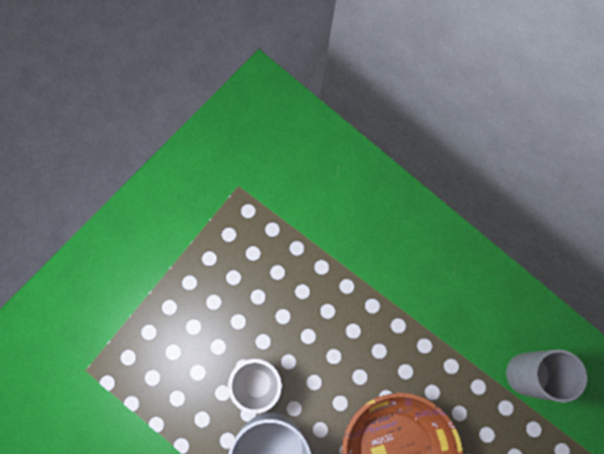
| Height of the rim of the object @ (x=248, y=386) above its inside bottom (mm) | 85 mm |
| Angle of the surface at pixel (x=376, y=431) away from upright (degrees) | 89 degrees |
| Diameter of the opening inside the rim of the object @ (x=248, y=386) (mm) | 55 mm |
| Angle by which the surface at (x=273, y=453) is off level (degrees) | 0 degrees |
